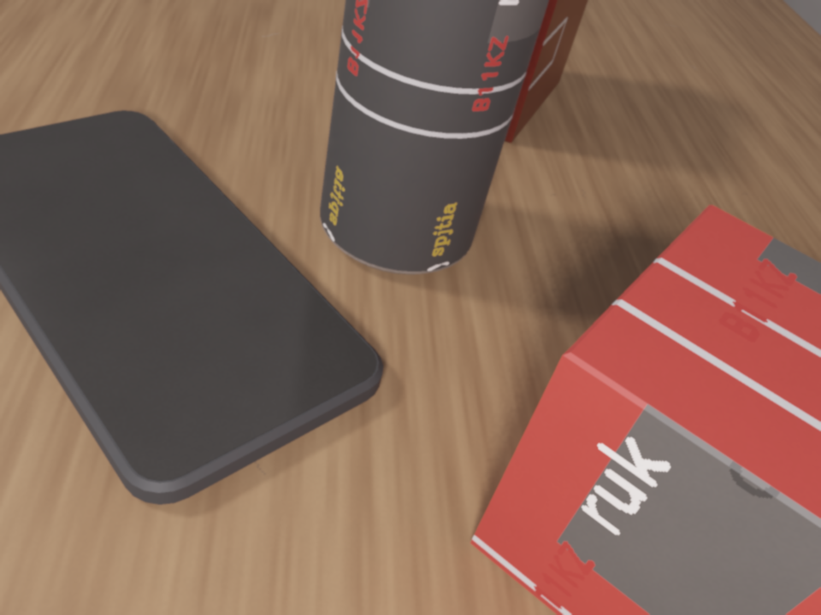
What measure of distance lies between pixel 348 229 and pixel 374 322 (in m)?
0.031

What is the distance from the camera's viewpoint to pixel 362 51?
188 mm

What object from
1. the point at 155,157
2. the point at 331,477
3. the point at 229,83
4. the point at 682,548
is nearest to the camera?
the point at 682,548

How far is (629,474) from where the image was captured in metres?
0.127

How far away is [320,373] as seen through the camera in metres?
0.187

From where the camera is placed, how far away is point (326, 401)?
0.596 feet

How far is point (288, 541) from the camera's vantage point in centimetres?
16.2

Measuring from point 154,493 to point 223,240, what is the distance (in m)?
0.085

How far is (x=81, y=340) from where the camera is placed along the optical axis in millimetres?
181

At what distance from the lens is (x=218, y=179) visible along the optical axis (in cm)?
25.2

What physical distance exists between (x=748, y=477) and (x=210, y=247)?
0.517 ft

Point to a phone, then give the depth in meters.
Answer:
(166, 307), 0.194 meters

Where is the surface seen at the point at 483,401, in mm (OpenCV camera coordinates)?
(20, 26, 202)

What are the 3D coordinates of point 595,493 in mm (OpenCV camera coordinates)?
(34, 35, 135)

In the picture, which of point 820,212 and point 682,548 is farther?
point 820,212

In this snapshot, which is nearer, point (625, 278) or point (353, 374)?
point (353, 374)

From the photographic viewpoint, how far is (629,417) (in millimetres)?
121
